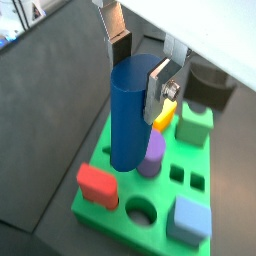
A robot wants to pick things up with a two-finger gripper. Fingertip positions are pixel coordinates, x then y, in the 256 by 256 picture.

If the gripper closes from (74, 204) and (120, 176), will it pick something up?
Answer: Yes

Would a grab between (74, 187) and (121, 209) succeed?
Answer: Yes

